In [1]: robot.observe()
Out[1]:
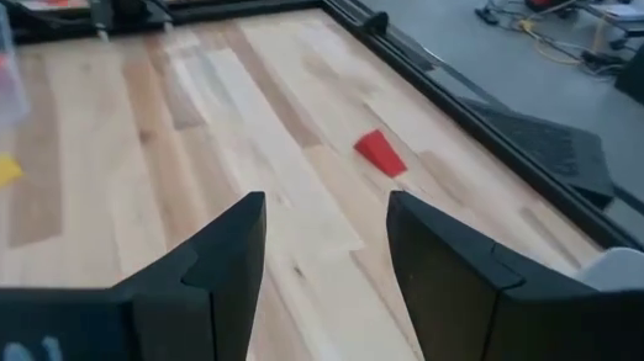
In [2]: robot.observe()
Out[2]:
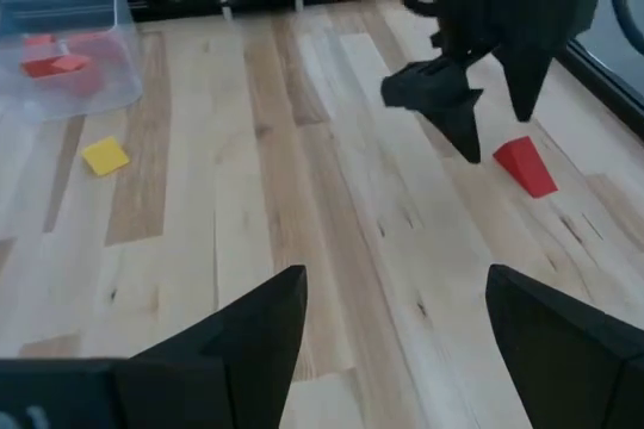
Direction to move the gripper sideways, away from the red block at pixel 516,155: left.
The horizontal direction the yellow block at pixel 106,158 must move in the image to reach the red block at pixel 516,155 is right.
